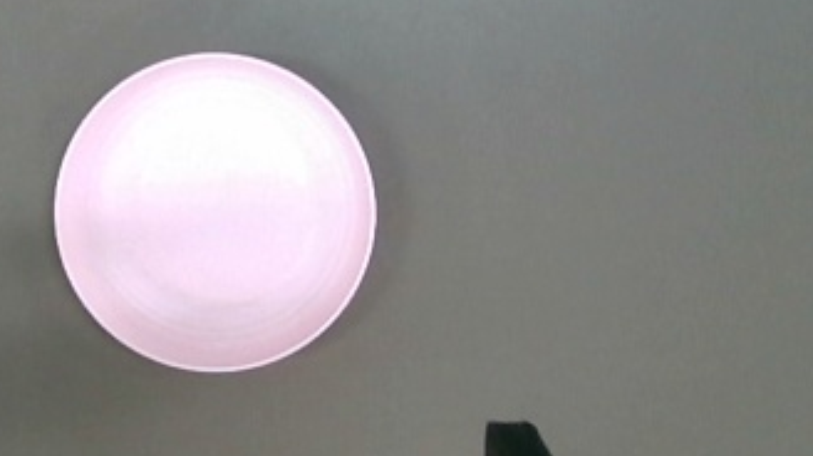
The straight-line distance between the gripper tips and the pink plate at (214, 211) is 441 millimetres.
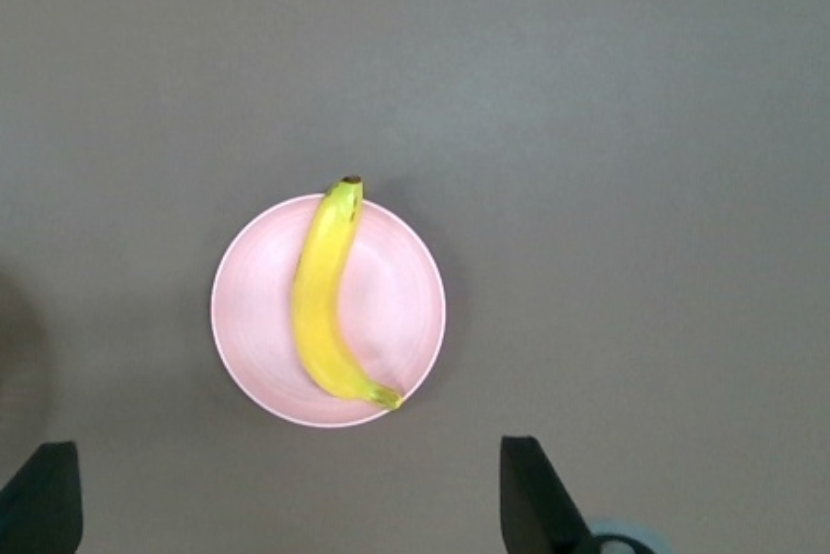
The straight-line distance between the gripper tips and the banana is 420 millimetres.
